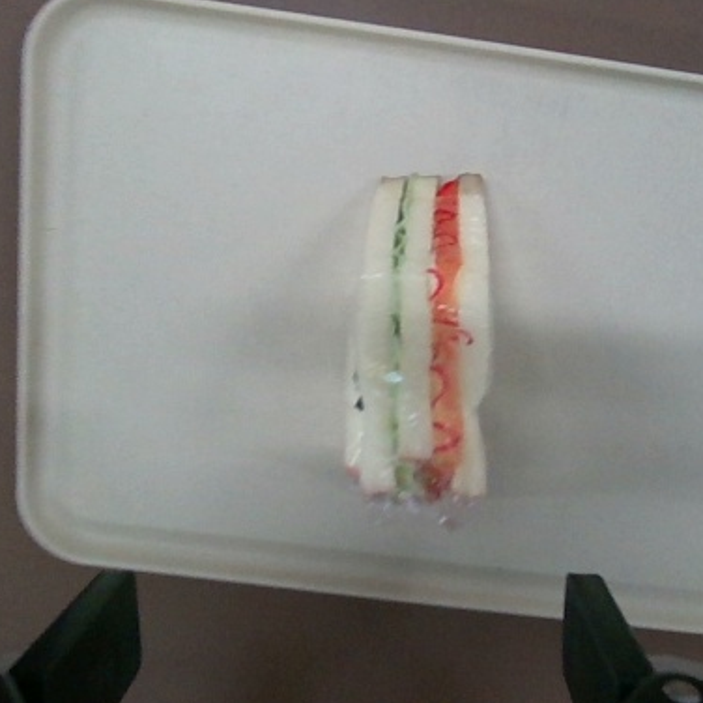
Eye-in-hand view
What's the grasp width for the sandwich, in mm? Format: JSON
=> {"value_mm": 54}
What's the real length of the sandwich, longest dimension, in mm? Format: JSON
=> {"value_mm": 131}
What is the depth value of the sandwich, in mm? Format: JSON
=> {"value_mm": 271}
